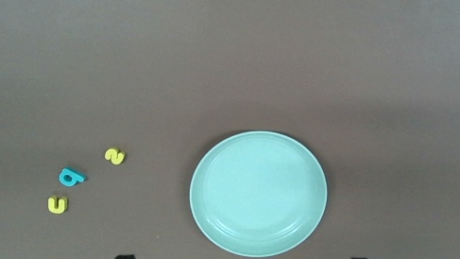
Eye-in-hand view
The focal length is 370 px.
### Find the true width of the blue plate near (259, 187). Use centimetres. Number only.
19.6

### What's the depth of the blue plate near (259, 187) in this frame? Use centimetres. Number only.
54.5

